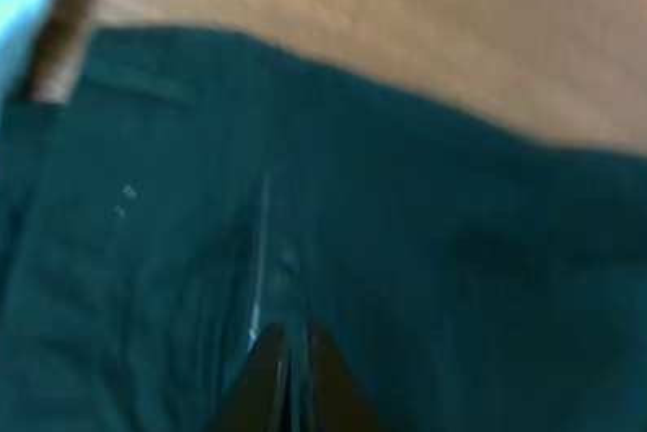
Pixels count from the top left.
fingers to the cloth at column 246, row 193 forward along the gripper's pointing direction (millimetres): 175
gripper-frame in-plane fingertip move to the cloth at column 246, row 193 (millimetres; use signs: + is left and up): [28, -67]
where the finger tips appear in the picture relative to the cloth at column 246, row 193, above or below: below
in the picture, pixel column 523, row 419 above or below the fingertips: below
